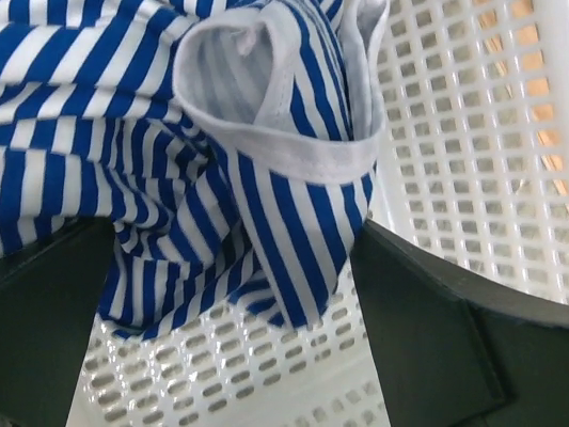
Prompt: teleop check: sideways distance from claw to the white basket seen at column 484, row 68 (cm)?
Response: Right by 11.2 centimetres.

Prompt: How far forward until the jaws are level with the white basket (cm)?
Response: 7.5 centimetres.

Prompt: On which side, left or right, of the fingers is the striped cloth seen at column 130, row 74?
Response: Left.

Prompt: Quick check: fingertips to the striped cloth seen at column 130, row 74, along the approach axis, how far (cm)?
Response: 1.2 centimetres.

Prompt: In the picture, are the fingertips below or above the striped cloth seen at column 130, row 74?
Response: Below.

